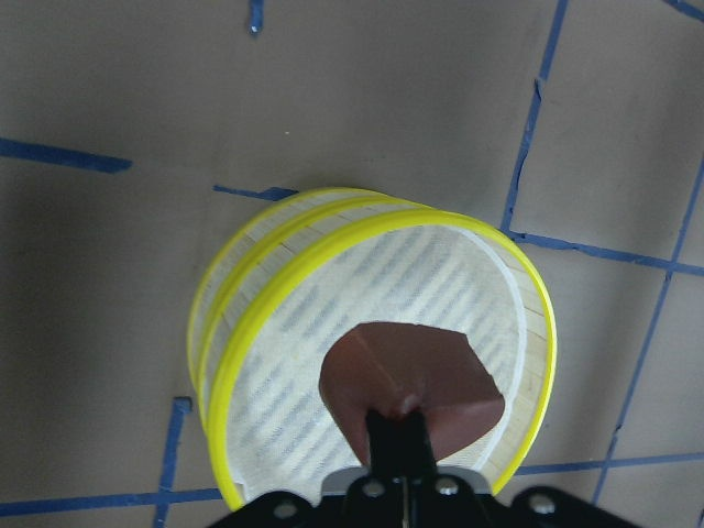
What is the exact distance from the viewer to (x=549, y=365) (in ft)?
1.080

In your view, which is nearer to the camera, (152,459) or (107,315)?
(107,315)

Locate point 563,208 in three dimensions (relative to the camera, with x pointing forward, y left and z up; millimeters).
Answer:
(455, -186, 51)

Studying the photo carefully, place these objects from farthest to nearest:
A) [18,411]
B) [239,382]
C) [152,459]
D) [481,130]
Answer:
[481,130], [152,459], [18,411], [239,382]

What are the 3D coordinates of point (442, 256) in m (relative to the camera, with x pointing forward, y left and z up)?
(0.309, -0.053, 0.006)

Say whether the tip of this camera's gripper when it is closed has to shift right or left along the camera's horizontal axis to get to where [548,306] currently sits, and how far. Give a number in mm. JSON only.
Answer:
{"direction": "right", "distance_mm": 107}

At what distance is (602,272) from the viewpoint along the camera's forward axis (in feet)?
1.626

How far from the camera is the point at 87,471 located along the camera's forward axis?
1.134 feet

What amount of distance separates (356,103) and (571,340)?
319 millimetres

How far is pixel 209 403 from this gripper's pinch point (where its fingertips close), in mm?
123

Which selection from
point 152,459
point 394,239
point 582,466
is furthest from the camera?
point 582,466

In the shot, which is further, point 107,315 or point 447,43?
point 447,43

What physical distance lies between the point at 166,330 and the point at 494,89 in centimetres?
30.0

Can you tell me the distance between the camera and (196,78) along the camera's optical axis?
0.310m

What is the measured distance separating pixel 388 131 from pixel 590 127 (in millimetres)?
196

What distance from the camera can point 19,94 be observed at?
0.277 meters

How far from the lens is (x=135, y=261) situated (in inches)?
12.72

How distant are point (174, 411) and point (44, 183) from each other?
172 mm

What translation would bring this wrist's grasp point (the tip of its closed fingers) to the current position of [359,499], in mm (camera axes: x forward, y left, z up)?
(-50, 12, 7)

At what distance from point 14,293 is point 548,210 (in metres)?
0.404

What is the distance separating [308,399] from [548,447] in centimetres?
34.6

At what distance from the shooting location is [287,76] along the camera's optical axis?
13.02 inches

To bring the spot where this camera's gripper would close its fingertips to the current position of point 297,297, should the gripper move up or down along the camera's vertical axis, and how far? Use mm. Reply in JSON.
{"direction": "up", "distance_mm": 40}

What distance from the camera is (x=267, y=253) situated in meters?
0.276

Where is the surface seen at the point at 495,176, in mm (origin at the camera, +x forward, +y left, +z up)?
(416, -115, 73)

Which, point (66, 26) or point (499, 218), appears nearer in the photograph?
point (66, 26)

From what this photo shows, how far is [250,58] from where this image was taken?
31.9 cm
